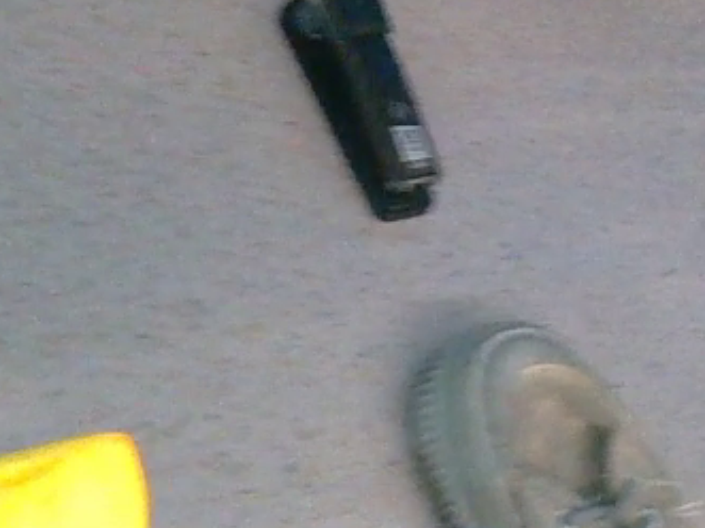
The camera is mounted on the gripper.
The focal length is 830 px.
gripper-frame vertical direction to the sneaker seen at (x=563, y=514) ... down
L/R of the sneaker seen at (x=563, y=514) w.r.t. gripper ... right
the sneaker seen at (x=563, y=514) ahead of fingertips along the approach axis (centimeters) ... 16.5
